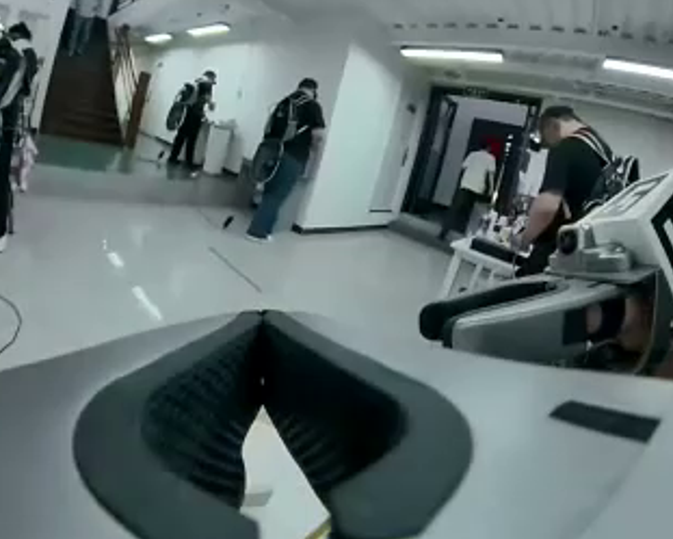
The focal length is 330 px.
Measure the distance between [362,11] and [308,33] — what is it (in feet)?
2.501

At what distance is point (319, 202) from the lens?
398.9 centimetres

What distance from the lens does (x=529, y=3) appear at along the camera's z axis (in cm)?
231.3

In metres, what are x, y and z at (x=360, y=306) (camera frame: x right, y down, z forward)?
(0.192, 0.299, 2.793)

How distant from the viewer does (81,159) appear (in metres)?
2.816

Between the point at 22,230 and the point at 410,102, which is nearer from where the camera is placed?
the point at 22,230

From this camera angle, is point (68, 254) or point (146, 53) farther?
point (146, 53)

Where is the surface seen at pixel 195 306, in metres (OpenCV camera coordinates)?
(-0.848, 0.263, 1.960)

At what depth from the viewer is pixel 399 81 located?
13.927 ft

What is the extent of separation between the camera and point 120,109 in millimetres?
4195

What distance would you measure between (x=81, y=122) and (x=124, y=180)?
243.3 cm

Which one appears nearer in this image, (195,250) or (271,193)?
(195,250)

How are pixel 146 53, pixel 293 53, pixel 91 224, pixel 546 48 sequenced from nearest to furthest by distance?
pixel 91 224
pixel 546 48
pixel 293 53
pixel 146 53

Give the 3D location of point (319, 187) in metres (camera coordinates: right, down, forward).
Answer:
(-0.190, -0.971, 3.864)

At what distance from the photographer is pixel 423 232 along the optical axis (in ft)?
18.254

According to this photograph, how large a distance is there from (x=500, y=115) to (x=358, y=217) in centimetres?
291.3

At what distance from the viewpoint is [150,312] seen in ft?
5.612

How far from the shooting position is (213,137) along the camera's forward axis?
160.44 inches

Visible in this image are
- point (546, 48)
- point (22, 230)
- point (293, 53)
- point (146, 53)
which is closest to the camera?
point (22, 230)

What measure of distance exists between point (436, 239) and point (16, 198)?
5.591 metres

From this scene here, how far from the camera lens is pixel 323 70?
344.3cm

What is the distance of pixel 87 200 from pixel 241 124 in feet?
8.105

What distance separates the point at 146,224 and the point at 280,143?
1.496 metres
